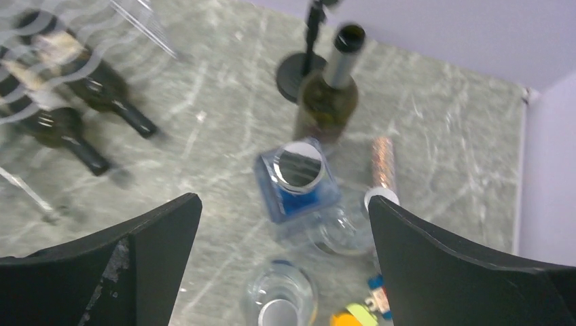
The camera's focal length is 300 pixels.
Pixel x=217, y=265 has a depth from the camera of 47.1 centimeters.
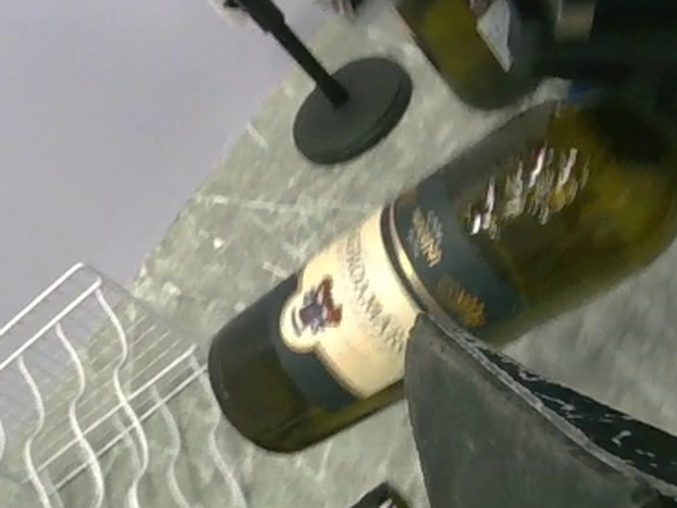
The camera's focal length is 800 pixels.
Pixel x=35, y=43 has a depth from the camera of 66.1 centimeters.
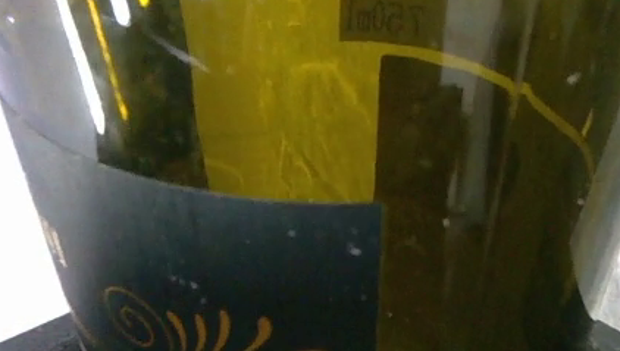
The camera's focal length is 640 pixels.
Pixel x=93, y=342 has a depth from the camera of 7.2 centimeters.
